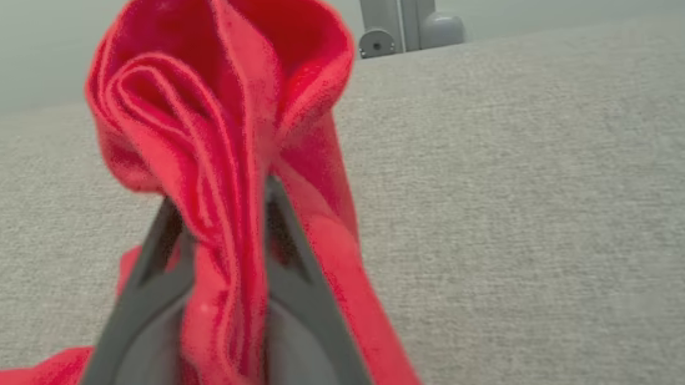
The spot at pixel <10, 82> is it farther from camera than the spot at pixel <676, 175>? yep
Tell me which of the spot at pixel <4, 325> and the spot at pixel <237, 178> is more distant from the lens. the spot at pixel <4, 325>
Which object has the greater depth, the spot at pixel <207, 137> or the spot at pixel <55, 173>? the spot at pixel <55, 173>
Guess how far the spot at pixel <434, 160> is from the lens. 280mm
